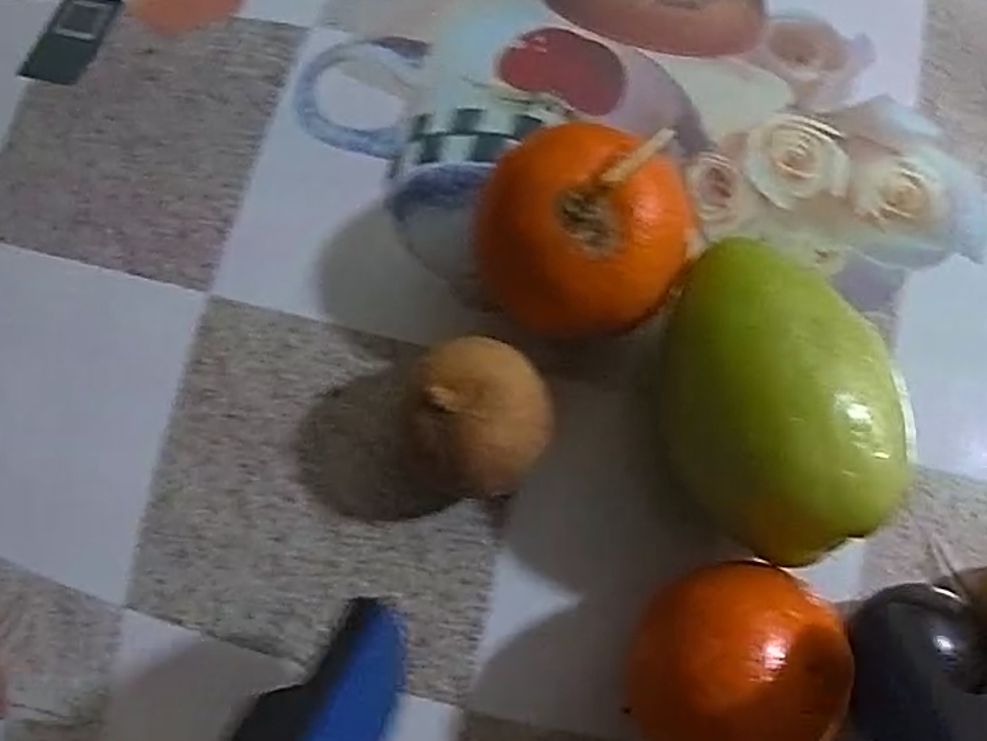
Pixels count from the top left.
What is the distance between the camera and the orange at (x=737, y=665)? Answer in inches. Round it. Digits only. 5
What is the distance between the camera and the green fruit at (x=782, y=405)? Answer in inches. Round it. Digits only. 5
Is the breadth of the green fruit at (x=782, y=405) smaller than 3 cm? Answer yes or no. no
